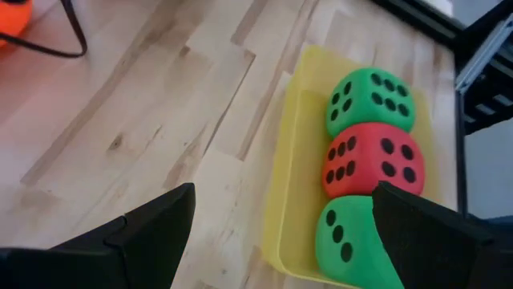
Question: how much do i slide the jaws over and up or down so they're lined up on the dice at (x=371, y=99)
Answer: 114 millimetres right and 7 millimetres up.

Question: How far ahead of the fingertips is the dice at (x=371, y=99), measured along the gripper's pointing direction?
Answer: 192 millimetres.

